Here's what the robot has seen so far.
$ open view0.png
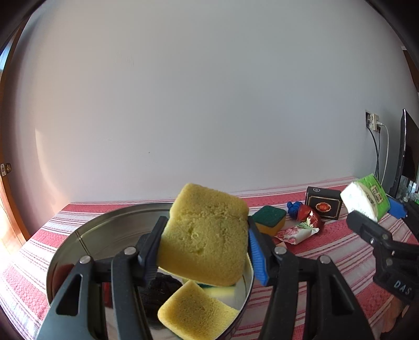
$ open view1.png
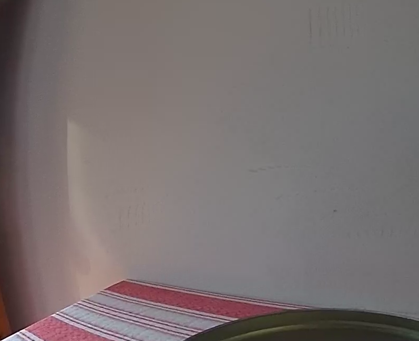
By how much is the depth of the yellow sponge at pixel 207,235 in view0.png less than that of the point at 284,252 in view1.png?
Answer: 32.9 centimetres
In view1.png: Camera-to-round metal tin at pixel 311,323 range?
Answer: approximately 24.2 centimetres
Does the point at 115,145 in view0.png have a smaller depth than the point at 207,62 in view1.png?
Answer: yes
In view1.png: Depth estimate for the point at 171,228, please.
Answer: approximately 50.3 centimetres
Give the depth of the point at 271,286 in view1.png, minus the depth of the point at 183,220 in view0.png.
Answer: 33.3 centimetres
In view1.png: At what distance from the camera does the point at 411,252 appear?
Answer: approximately 34.4 centimetres
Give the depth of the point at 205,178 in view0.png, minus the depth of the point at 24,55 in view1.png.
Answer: -26.8 centimetres
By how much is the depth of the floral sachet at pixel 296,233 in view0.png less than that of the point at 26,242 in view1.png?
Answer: 47.3 centimetres
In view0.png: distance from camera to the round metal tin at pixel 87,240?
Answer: approximately 20.4 centimetres
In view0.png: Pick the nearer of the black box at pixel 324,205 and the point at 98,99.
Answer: the black box at pixel 324,205
